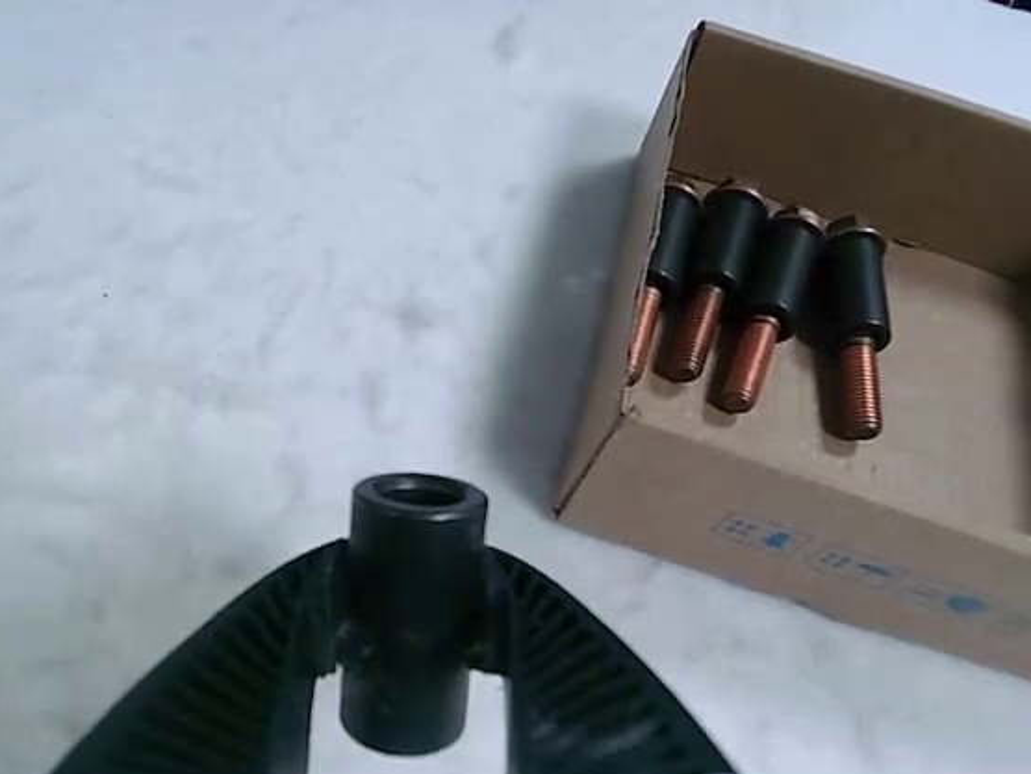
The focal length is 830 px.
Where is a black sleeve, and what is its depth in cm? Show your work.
Pixel: (412, 602)
Opposite edges: (421, 474), (421, 754)
Size in pixels = 754 - 474 = 280 px
True size: about 4.4 cm
Depth = focal length * true size / size in pixels = 830 * 4.4 / 280 = 13.0 cm
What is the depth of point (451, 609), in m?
0.125
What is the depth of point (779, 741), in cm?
19.2
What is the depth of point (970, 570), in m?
0.179
